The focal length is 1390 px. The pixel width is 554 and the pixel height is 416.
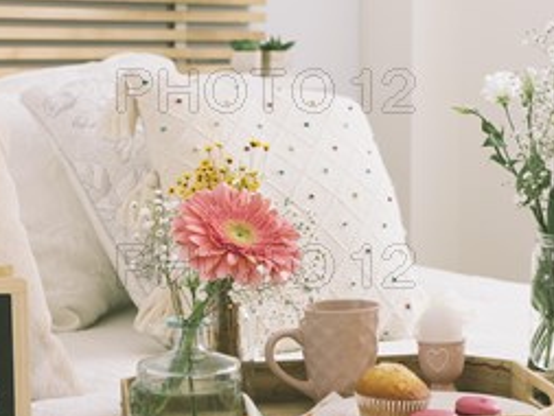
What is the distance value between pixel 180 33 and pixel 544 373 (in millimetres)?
1635

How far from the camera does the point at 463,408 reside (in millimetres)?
1379

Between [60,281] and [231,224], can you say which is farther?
[60,281]

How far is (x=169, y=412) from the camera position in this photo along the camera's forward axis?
136 cm

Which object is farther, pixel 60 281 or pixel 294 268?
pixel 60 281

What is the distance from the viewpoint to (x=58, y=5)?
9.29 ft

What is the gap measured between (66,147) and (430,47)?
1814 millimetres

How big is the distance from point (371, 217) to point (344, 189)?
0.06 m

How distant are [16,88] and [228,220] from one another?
39.8 inches

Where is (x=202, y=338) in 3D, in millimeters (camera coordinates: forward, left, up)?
(1492, 79, -138)

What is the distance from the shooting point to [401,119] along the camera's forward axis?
3652 millimetres

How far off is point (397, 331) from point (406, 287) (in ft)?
0.22

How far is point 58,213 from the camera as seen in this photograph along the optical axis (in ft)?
6.75

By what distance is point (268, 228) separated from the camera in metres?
1.35

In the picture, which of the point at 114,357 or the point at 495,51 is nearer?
the point at 114,357

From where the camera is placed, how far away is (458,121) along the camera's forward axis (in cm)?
381

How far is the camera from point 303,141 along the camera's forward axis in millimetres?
1994

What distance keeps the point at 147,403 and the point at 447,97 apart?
250 cm

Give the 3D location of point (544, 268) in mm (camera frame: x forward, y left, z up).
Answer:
(1625, -313, -71)

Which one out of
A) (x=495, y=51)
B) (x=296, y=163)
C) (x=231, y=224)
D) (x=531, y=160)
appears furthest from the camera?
(x=495, y=51)

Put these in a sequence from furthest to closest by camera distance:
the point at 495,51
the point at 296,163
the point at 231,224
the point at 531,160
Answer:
the point at 495,51 > the point at 296,163 > the point at 531,160 > the point at 231,224

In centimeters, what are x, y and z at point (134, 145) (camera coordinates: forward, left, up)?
(203, 21, 9)

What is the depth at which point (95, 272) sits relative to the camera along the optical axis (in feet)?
6.71
